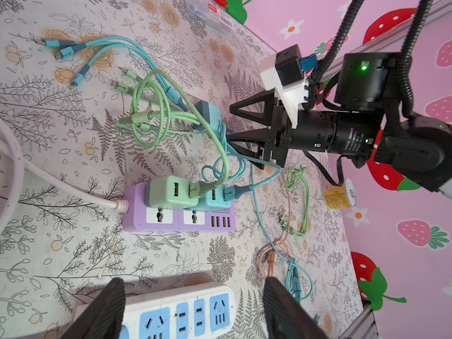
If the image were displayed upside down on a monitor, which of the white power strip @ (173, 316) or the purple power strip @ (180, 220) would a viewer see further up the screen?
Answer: the white power strip
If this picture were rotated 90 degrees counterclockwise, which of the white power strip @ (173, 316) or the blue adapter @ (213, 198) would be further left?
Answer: the blue adapter
